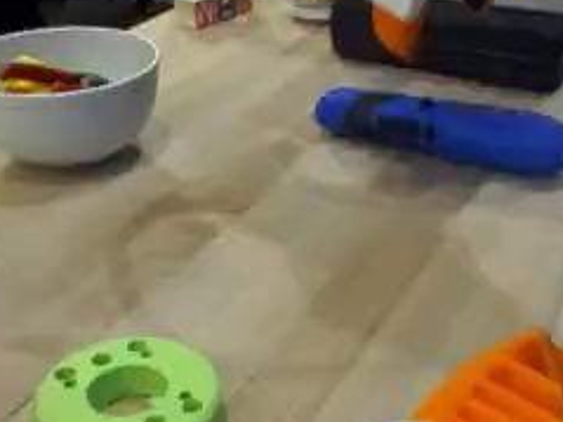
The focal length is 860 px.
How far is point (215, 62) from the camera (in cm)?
84.6
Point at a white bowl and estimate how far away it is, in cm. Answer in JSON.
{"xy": [64, 128], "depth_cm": 59.4}
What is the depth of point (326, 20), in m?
0.938
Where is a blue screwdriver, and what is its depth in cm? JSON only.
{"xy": [509, 140], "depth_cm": 62.1}
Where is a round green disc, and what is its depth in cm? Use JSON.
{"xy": [126, 397], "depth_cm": 42.9}
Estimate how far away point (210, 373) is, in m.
0.419
